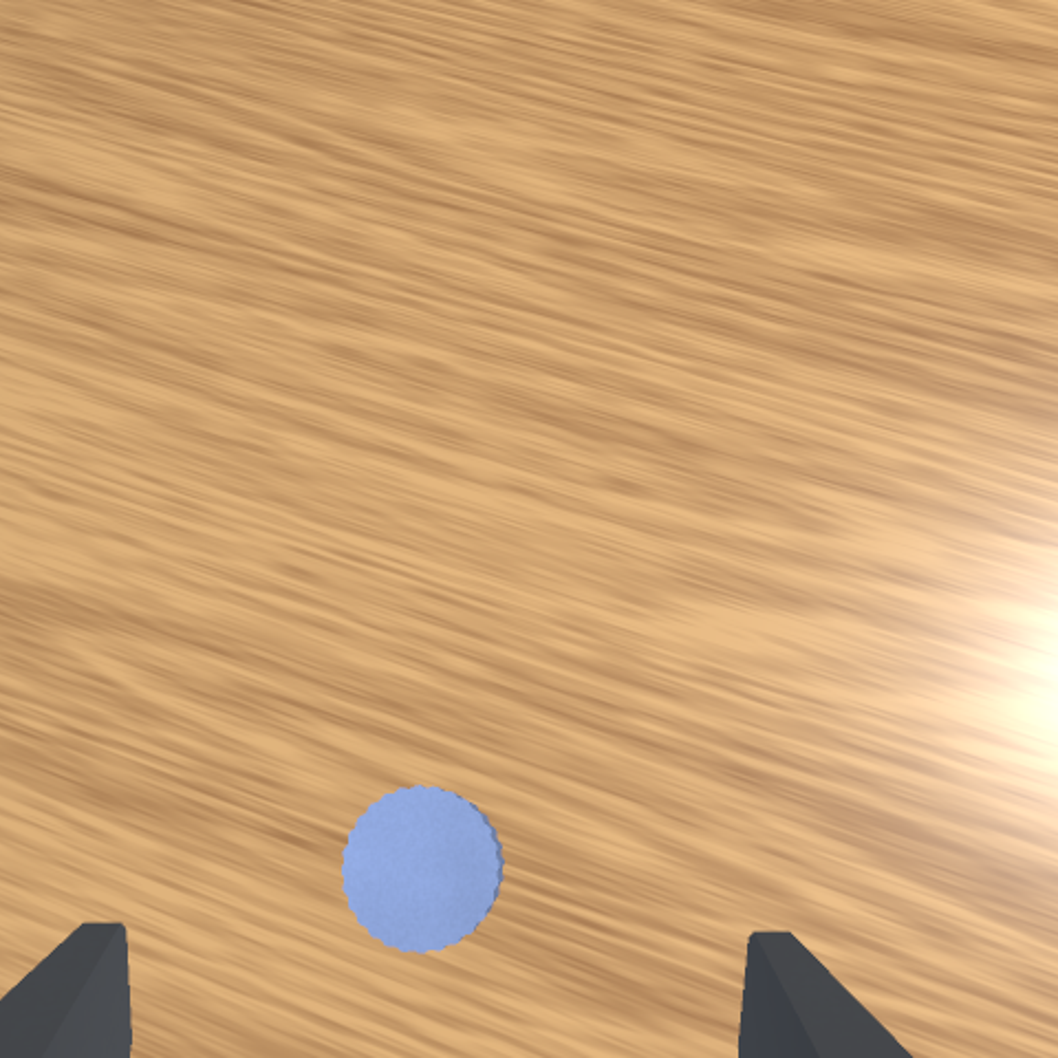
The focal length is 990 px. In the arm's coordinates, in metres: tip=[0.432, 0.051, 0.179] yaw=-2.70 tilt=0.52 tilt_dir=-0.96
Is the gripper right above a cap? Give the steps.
Cap: at (422, 869)
Spot straight below the gripper: (488, 918)
Offset right in the picture ~ -0.010 m
Offset up in the picture ~ 0.009 m
Picture right, in the arm's axes = (cos(yaw), sin(yaw)) = (cos(-2.70), sin(-2.70)) = (-0.904, -0.427)
Picture up, in the arm's axes = (-sin(yaw), cos(yaw)) = (0.427, -0.904)
Move = offset right * picture right + offset up * picture up = -0.010 * (-0.904, -0.427) + 0.009 * (0.427, -0.904) = (0.013, -0.004) m
Target = tip + move = (0.432, 0.051) + (0.013, -0.004) = (0.445, 0.047) m
Distance to move = sqrt(0.013**2 + (-0.004)**2) = 0.014 m
Lined up (within 0.02 m)? 0.014 < 0.02, so yes
